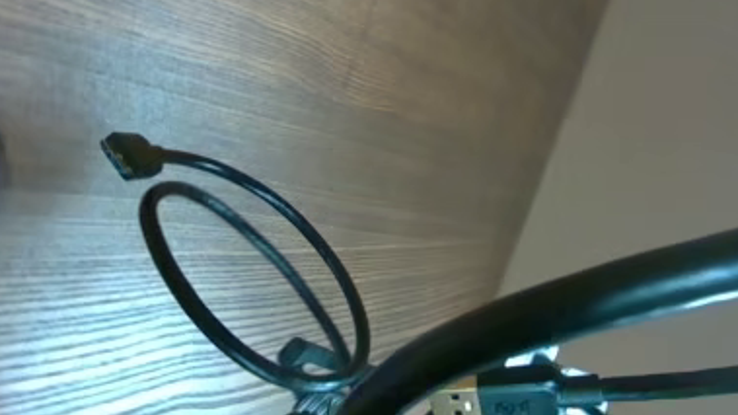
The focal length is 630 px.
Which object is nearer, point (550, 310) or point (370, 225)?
point (550, 310)

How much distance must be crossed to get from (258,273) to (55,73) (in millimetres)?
218

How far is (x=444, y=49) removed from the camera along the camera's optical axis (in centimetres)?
55.8

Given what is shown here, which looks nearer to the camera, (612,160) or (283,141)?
(283,141)

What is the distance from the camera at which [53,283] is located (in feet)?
1.09

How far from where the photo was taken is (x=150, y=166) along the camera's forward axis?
0.34m

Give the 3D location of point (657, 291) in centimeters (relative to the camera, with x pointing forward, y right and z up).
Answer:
(6.7, 3.0, -0.9)

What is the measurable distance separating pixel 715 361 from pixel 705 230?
152 millimetres

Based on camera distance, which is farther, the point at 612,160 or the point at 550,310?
the point at 612,160

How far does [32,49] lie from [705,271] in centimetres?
29.5

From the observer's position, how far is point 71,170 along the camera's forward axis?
31.6cm

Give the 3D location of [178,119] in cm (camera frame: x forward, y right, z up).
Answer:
(35.8, -11.0, 5.0)

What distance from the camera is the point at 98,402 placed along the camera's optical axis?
1.267 ft

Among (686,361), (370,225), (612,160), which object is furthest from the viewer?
(612,160)

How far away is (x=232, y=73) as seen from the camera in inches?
14.85

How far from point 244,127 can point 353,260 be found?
0.656ft

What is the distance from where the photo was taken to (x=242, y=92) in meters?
0.39

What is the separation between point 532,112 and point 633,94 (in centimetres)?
14.6

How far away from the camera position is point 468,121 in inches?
25.20

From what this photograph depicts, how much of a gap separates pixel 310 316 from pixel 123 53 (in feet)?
0.96

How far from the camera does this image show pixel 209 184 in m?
0.40

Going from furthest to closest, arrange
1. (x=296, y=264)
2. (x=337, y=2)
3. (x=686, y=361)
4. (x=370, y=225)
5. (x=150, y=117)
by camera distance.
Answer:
(x=686, y=361) → (x=370, y=225) → (x=296, y=264) → (x=337, y=2) → (x=150, y=117)

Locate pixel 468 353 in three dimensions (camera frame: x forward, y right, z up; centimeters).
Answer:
(7.7, 1.2, -1.8)
